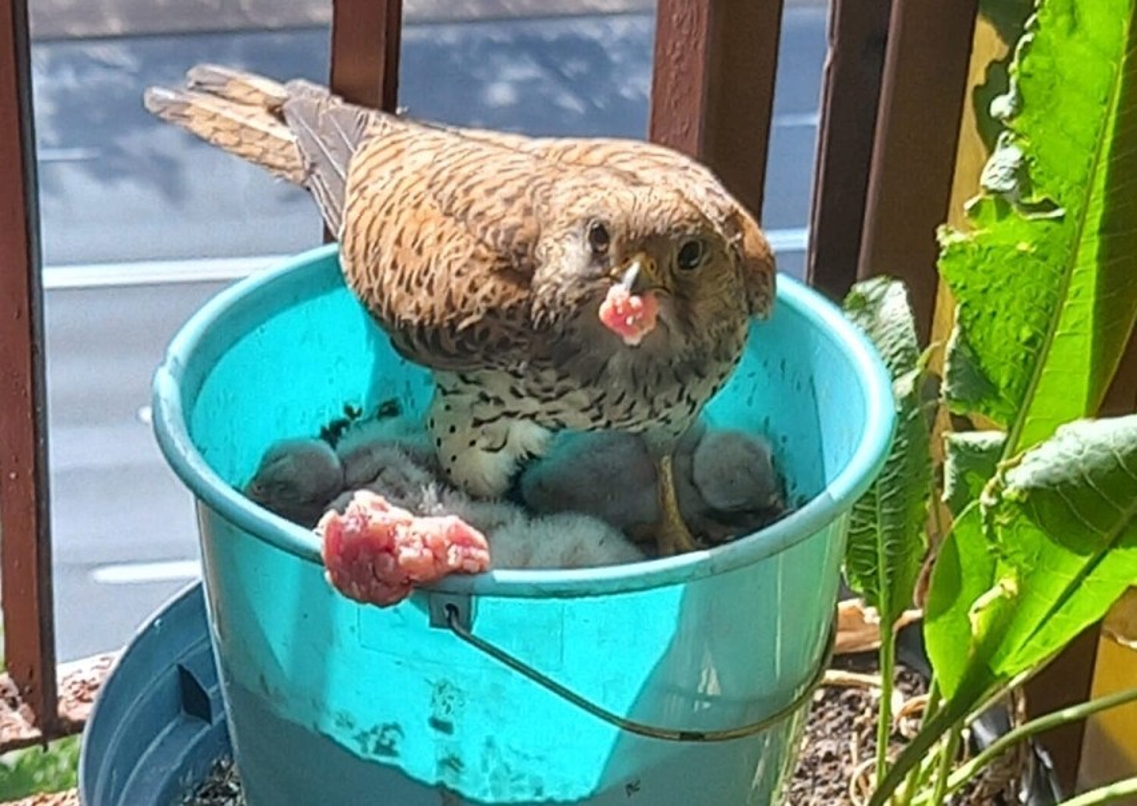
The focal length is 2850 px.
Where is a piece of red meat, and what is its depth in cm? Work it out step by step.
Pixel: (395, 549)
Opposite edges: (323, 547), (489, 551)
Size in the image = √((489 − 323)² + (551 − 547)²) = 166 px
Physical size ≈ 5.8 cm
Depth = focal length × physical size ÷ size in the image = 2850 × 5.8 ÷ 166 = 99.6 cm
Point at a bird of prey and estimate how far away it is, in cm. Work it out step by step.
Pixel: (514, 268)
Opposite edges: (151, 92), (722, 380)
Size in the image = √((722 − 151)² + (380 − 92)²) = 640 px
Physical size ≈ 25.9 cm
Depth = focal length × physical size ÷ size in the image = 2850 × 25.9 ÷ 640 = 115.3 cm
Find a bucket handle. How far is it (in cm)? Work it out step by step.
Pixel: (619, 721)
Opposite edges: (438, 614), (793, 713)
Size in the image = √((793 − 438)² + (713 − 614)²) = 369 px
Physical size ≈ 13.2 cm
Depth = focal length × physical size ÷ size in the image = 2850 × 13.2 ÷ 369 = 102.0 cm
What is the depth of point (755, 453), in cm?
121.4
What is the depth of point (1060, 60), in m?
1.134
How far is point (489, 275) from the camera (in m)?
1.142
